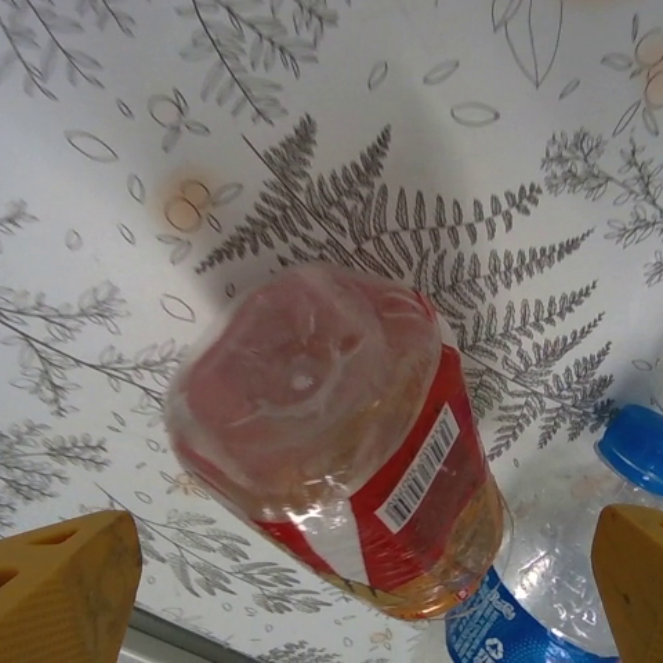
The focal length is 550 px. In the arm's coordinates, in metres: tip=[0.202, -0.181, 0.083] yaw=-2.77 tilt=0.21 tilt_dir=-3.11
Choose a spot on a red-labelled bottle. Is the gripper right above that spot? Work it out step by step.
Red-labelled bottle: at (348, 442)
Going straight down, the gripper lands at: (363, 524)
Offset right in the picture ≈ 0.000 m
Offset up in the picture ≈ 0.013 m
Picture right, in the arm's axes = (cos(yaw), sin(yaw)) = (cos(-2.77), sin(-2.77)) = (-0.932, -0.363)
Picture up, in the arm's axes = (-sin(yaw), cos(yaw)) = (0.363, -0.932)
Move = offset right × picture right + offset up × picture up = 0.000 × (-0.932, -0.363) + 0.013 × (0.363, -0.932) = (0.005, -0.012) m
Target = tip + move = (0.202, -0.181) + (0.005, -0.012) = (0.207, -0.193) m
Length of the move = √(0.005² + (-0.012)²) = 0.013 m
Lined up (within 0.02 m)? 0.013 < 0.02, so yes
